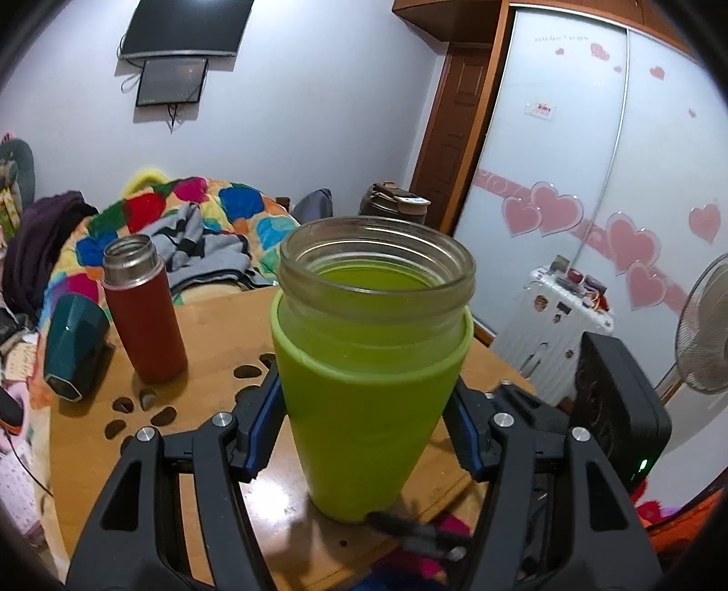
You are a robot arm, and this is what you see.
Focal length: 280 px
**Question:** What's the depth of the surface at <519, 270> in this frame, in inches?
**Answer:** 50.5 inches.

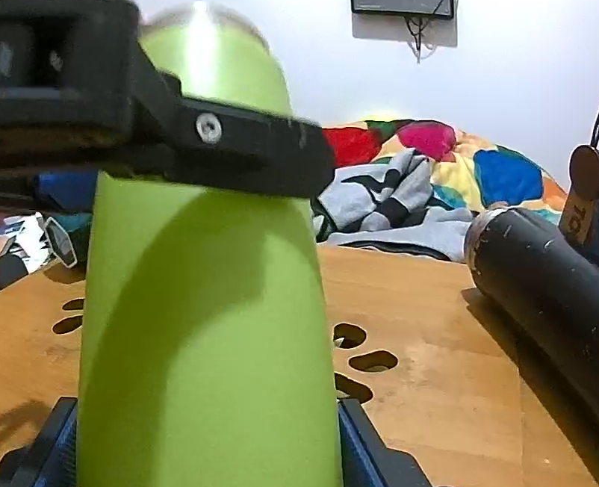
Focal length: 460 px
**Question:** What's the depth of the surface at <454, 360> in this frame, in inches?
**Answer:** 9.0 inches.

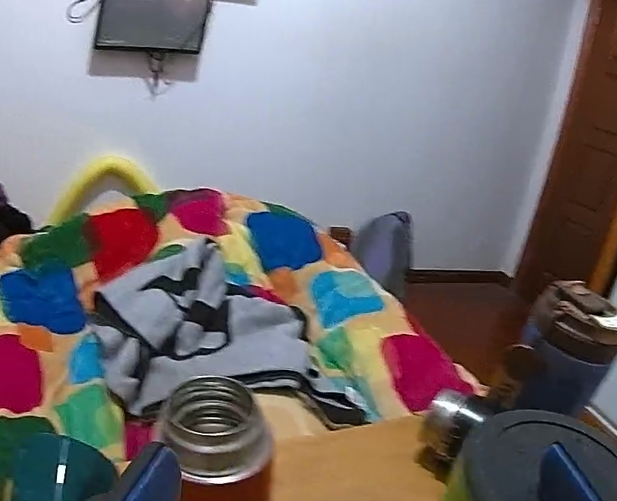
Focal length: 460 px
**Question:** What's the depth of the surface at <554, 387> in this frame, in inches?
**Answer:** 12.5 inches.

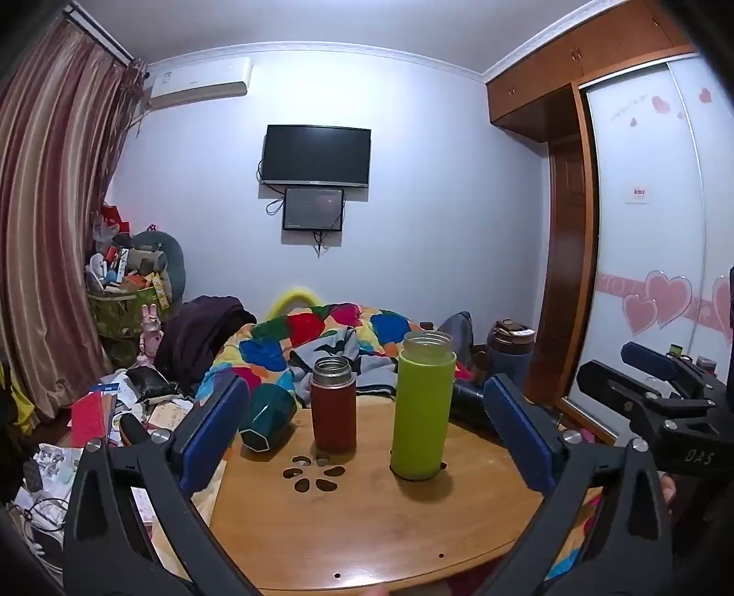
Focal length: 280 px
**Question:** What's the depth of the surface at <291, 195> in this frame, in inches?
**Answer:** 70.2 inches.

